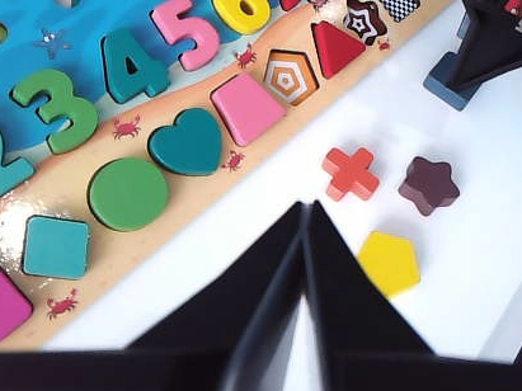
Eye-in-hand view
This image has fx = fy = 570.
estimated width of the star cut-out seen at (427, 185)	0.037 m.
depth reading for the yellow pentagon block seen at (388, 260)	0.346 m.
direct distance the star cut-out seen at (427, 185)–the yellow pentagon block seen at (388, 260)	0.055 m.
